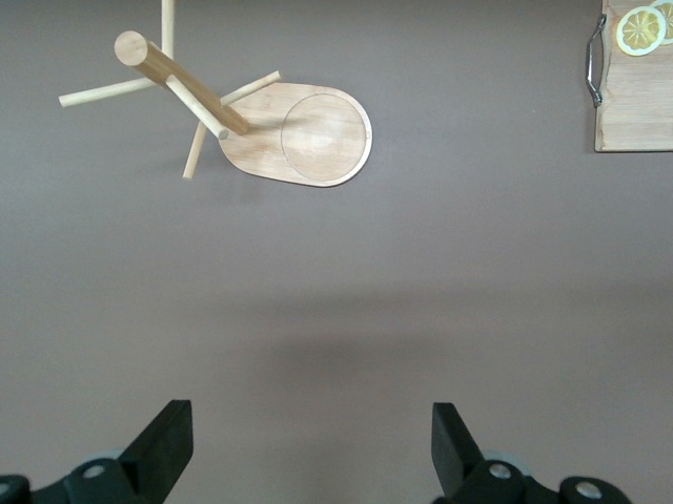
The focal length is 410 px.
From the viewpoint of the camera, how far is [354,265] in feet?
1.956

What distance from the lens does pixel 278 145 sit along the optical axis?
1.879 feet

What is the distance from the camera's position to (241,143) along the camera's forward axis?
0.574 meters

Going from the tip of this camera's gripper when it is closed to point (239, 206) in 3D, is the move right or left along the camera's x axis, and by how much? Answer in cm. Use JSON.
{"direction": "left", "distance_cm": 13.5}

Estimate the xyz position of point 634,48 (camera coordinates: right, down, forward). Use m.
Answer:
(0.386, -0.272, 0.529)

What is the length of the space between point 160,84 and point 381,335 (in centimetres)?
43.1

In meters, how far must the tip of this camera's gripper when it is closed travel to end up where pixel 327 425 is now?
0.507

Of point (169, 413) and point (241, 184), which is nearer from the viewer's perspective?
point (169, 413)

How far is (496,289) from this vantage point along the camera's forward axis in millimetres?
593

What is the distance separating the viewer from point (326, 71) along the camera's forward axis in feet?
1.847

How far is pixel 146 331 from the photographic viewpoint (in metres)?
0.621

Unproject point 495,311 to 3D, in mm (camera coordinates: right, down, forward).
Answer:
(229, 81, 598)

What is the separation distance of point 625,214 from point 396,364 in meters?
0.391

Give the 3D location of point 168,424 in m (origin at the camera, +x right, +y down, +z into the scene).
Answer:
(-0.055, 0.054, 0.130)

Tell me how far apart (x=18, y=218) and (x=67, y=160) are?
12.0cm

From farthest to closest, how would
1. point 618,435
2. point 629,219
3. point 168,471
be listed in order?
point 618,435 → point 629,219 → point 168,471

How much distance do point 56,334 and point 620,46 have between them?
90.6 cm

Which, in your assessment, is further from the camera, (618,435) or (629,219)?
(618,435)

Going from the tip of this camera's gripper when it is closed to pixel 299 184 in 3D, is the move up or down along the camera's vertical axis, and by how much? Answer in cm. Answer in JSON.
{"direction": "up", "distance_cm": 16.5}

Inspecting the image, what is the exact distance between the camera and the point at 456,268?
591 mm

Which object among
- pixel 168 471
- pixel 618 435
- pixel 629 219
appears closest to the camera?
pixel 168 471

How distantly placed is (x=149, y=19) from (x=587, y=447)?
900mm

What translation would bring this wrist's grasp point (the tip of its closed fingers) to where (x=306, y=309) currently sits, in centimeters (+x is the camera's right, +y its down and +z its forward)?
(-3.9, 1.6, 44.3)

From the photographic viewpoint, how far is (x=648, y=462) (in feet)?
2.032

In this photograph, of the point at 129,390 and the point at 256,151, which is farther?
the point at 129,390

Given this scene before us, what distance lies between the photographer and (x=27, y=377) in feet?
2.092

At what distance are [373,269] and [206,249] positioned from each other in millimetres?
248
